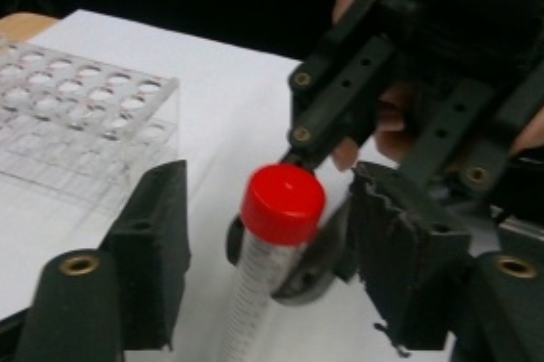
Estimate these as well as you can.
How wide is the red screw cap at (284, 201), for grasping purposes?
1.9 centimetres
